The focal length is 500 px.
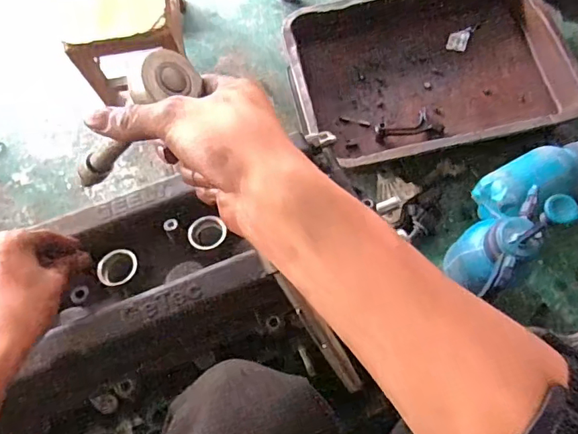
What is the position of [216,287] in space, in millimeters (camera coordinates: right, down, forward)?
(-64, 63, 454)

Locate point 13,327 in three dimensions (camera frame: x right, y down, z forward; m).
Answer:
(-0.191, 0.076, 0.358)

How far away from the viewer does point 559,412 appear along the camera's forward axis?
0.626 ft

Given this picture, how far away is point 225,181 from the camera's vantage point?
0.25m

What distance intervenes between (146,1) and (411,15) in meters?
0.65

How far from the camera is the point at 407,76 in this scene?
1.25m

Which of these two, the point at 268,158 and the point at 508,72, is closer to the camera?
the point at 268,158

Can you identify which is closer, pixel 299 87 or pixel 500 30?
pixel 299 87

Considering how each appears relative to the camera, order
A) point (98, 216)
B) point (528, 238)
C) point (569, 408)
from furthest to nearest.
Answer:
1. point (528, 238)
2. point (98, 216)
3. point (569, 408)

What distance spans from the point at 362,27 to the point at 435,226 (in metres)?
0.53

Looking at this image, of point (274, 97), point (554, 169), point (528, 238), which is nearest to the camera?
point (528, 238)

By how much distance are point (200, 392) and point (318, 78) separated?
1.01 metres

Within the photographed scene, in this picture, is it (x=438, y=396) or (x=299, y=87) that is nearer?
(x=438, y=396)

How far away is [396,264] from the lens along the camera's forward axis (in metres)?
0.22

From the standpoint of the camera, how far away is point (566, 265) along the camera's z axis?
110.7 cm

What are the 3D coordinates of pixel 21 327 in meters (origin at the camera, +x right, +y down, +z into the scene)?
(-0.188, 0.077, 0.364)

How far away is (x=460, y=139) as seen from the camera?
104.5 centimetres

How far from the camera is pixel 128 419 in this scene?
0.49m

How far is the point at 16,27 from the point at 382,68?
1.14 m

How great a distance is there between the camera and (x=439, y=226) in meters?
1.13

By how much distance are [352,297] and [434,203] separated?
94.8 cm

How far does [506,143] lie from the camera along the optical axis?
1.14 meters

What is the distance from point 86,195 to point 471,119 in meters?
0.95
